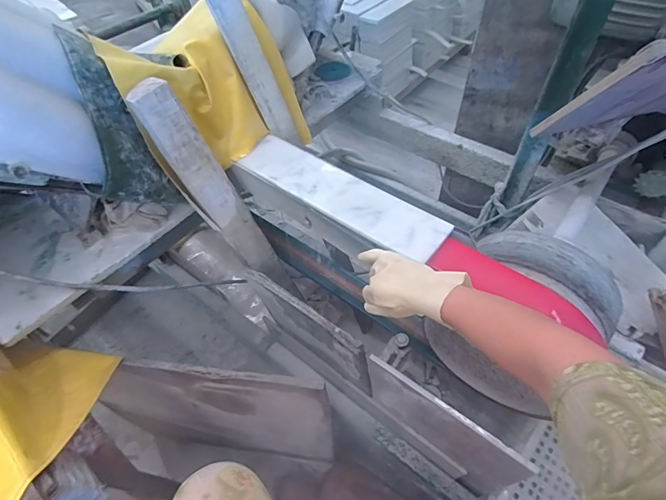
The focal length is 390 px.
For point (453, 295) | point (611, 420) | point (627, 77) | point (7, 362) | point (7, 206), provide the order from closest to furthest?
point (611, 420) < point (453, 295) < point (627, 77) < point (7, 362) < point (7, 206)

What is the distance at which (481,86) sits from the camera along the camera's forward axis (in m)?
1.27

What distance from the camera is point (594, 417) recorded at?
0.26 m

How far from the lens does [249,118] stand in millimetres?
763

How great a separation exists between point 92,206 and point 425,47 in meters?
1.88

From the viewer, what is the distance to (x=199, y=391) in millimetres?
753

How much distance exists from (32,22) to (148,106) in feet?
0.56

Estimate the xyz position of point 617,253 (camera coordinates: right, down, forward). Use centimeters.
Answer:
(65.8, 0.7, 89.6)

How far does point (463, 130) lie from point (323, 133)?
0.57 meters

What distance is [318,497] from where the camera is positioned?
1.05 m

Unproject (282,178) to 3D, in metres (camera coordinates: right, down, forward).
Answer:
(-0.093, -0.131, 0.708)

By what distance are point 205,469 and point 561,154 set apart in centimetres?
110.3

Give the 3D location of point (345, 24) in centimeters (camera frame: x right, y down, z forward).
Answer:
(5.6, -98.2, 168.5)

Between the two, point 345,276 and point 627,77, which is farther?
point 345,276

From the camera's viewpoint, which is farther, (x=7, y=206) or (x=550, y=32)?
(x=550, y=32)

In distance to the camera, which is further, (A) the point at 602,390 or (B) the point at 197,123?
(B) the point at 197,123

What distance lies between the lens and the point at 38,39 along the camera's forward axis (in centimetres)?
52.4

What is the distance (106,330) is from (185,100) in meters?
1.09

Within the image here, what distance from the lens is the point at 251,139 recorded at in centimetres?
75.9

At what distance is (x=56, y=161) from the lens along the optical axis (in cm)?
53.3

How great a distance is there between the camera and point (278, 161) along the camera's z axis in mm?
738

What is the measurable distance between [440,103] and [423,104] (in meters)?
0.10

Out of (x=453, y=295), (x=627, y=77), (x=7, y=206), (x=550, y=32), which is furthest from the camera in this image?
(x=550, y=32)
